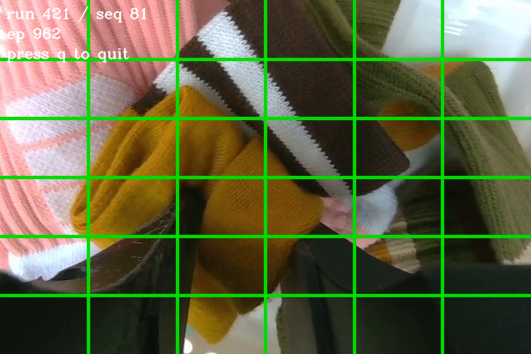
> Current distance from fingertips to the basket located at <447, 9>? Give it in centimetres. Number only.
11.6
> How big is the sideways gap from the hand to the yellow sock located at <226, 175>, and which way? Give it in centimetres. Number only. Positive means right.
-0.2
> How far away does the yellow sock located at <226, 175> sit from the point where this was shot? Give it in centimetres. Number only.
10.6
